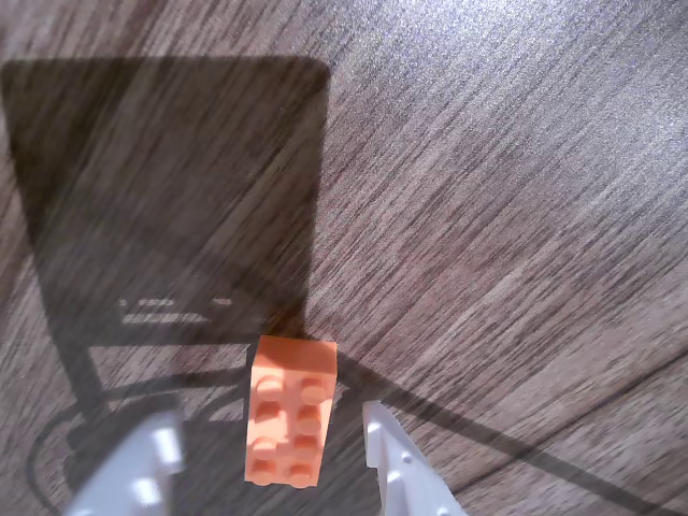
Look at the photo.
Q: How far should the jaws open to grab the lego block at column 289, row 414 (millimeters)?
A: 18 millimeters.
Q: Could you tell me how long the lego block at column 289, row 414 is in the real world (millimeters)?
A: 35 millimeters.
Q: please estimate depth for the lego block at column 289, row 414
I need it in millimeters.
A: 84 millimeters.
